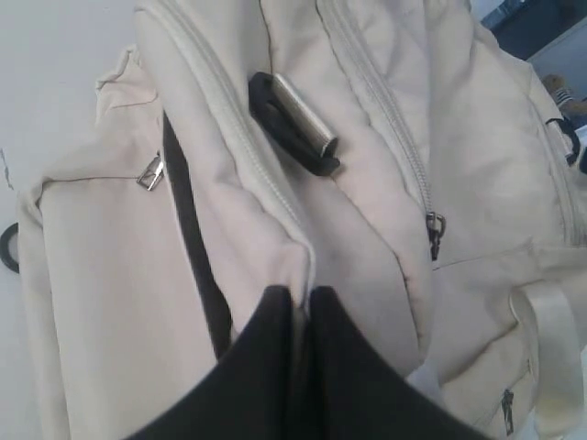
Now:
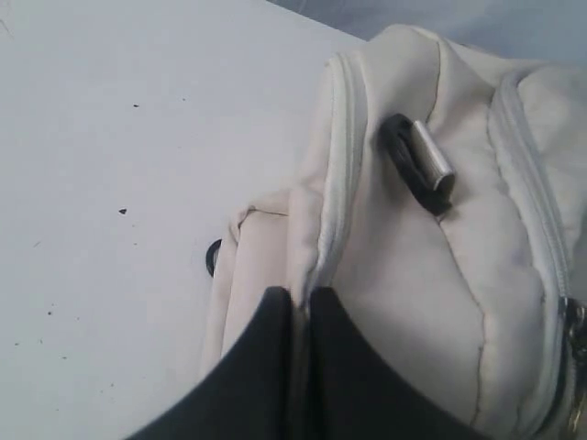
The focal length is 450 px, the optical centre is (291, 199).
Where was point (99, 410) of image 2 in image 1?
out of view
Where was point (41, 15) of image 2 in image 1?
out of view
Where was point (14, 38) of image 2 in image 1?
out of view
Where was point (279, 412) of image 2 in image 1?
on the gripper
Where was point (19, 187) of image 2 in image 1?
out of view
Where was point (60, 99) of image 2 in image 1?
out of view
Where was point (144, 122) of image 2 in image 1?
out of view
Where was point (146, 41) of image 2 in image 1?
out of view
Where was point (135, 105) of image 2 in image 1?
out of view
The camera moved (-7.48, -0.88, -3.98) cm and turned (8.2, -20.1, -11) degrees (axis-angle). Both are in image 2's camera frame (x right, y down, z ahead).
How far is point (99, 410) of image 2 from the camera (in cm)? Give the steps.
Match in image 1: out of view, so can't triangulate
Estimated depth ≈ 23.6 cm
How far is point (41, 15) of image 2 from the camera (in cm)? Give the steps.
Match in image 1: out of view, so can't triangulate
Estimated depth ≈ 36.0 cm
